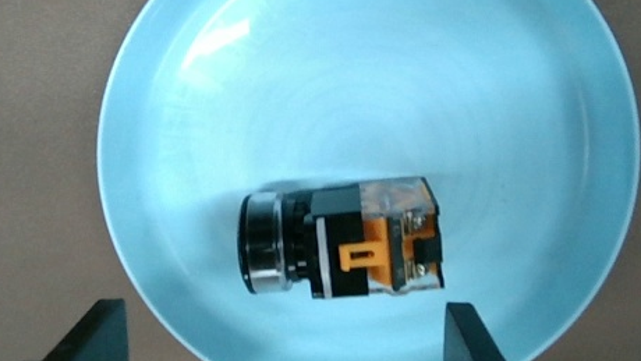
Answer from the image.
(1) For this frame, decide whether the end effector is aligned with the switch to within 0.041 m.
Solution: yep
